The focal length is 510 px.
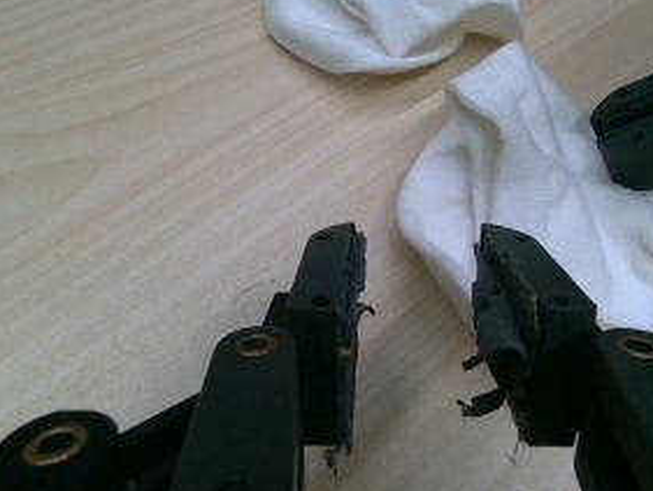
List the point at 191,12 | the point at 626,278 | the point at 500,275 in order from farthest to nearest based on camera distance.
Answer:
1. the point at 191,12
2. the point at 626,278
3. the point at 500,275

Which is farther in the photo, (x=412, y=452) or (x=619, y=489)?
(x=412, y=452)

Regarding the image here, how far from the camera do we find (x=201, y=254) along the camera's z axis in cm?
13.6

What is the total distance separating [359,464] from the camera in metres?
0.112

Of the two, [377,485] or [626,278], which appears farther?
[626,278]

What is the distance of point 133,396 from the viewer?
0.117m

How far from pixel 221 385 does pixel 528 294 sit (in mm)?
45

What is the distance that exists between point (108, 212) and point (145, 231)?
12mm

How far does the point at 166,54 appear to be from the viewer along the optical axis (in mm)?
174

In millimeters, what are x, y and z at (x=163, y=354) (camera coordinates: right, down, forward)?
(-38, 26, 122)

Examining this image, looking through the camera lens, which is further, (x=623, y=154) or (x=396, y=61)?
(x=396, y=61)

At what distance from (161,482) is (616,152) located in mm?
144

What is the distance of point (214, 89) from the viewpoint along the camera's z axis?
16.8 centimetres

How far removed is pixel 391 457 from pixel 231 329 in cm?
4.8

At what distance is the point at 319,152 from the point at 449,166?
0.133ft

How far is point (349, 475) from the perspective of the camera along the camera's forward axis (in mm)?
110

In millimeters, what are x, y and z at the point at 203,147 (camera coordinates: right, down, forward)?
(-36, -29, 155)

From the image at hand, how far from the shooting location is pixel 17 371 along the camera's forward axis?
119 millimetres

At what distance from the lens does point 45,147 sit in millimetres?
151

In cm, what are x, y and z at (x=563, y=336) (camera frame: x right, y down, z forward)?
(3.3, 1.3, 6.7)

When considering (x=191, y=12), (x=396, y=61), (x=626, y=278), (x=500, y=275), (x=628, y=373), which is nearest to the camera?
(x=628, y=373)

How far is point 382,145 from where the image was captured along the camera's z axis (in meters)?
0.160

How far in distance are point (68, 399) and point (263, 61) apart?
11.9cm
